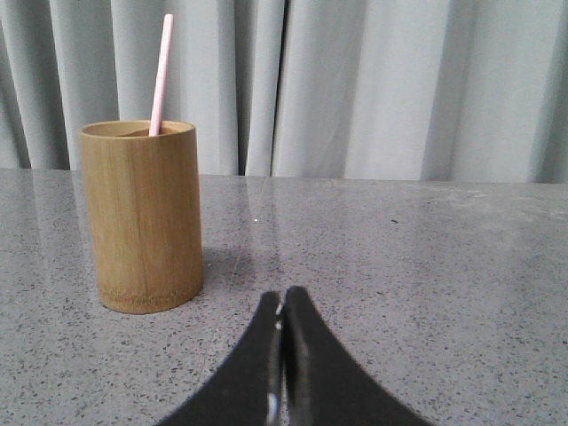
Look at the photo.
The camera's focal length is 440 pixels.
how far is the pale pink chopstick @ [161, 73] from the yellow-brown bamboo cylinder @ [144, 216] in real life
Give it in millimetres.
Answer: 130
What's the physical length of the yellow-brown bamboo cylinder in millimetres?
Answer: 149
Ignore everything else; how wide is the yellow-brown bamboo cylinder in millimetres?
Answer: 74
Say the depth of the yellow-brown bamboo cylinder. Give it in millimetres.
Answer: 292
